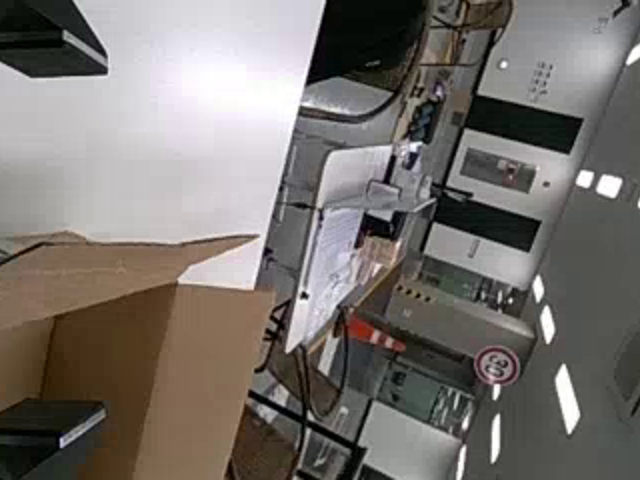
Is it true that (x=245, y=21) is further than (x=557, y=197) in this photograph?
No

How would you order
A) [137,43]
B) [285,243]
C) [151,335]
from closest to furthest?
[151,335] < [137,43] < [285,243]

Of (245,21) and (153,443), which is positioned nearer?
(153,443)

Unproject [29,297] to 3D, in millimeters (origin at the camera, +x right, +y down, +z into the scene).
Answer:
(-116, 23, 172)

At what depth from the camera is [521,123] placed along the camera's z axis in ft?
29.140

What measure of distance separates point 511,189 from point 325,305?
8929mm

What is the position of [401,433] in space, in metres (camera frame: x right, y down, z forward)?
(1.897, 4.535, 10.135)

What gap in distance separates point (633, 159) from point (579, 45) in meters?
3.548

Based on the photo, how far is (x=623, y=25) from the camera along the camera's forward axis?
7.854 meters

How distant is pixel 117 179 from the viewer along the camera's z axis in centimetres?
34.7

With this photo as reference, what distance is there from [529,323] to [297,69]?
9.305 meters

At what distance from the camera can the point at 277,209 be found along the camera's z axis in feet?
8.084

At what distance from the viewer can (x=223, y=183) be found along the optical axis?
480 mm

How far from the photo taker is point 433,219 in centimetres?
996.0

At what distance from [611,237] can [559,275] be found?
81.80 inches

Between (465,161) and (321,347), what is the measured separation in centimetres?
639.9

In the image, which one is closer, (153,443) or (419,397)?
(153,443)

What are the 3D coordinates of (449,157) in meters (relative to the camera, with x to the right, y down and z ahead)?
(2.828, -1.825, 9.490)

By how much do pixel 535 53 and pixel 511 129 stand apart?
1.489 m

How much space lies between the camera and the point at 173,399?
11.42 inches

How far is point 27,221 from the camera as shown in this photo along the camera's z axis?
28.9cm

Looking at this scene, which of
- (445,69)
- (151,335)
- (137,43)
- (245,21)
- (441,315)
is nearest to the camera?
(151,335)

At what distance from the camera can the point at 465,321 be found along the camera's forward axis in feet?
26.386
